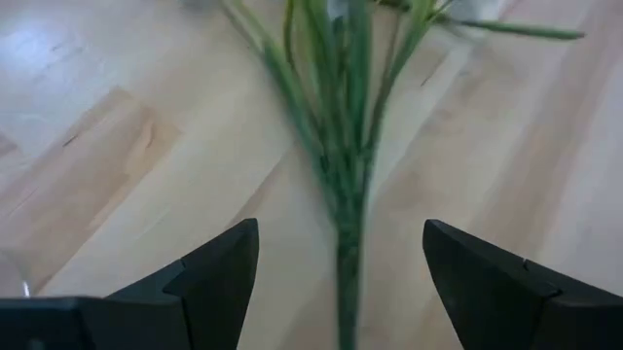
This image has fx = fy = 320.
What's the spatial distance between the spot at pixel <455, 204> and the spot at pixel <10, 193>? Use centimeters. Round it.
~20 centimeters
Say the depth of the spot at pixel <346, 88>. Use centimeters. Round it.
~15 centimeters
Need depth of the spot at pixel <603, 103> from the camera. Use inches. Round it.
~7 inches
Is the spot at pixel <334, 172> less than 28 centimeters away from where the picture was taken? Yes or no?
yes
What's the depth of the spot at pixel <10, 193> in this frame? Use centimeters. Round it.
~14 centimeters
